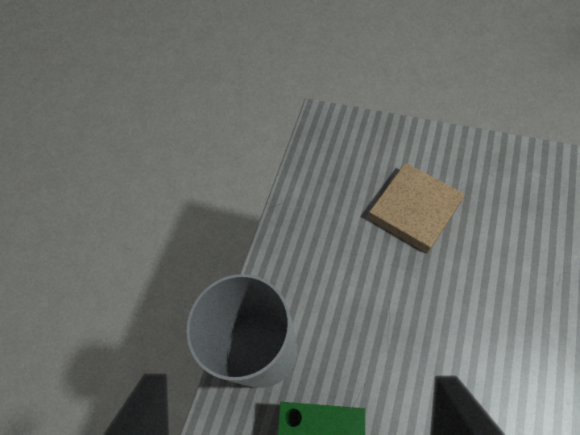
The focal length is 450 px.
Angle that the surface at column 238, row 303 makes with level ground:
87°
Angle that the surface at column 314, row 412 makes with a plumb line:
90°
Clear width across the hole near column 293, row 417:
1.6 centimetres
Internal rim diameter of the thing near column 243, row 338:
8.6 centimetres
